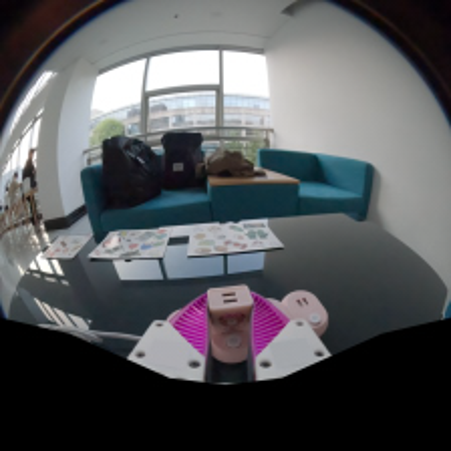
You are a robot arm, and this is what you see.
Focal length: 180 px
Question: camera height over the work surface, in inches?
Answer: 7.9 inches

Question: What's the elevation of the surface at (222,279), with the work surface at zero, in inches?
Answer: 0.0 inches

